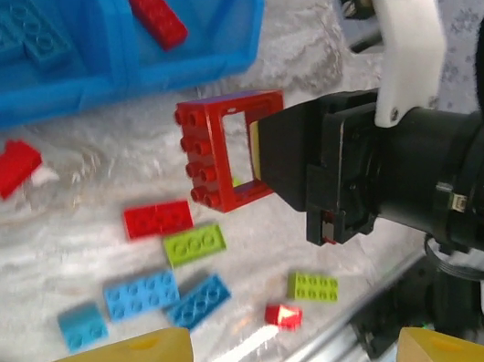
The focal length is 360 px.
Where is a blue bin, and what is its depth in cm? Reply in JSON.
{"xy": [99, 59], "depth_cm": 32.8}
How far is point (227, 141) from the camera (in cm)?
43.8
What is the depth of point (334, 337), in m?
0.46
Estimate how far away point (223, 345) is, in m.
0.39
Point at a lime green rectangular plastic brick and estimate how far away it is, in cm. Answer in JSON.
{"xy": [203, 242], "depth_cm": 38.9}
